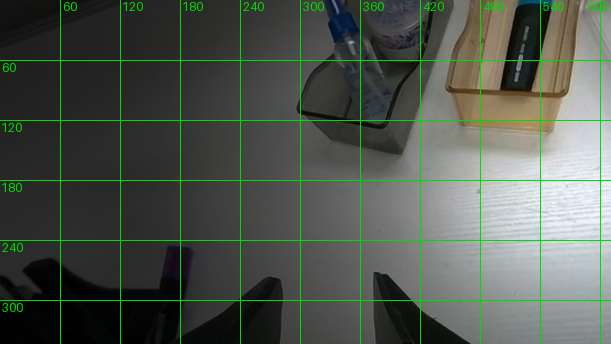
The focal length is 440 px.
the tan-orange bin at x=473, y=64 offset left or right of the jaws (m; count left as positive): -0.117
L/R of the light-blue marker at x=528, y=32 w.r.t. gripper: right
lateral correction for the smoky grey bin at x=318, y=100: left
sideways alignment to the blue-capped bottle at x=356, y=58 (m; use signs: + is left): -0.018
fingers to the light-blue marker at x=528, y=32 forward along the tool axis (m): 0.256
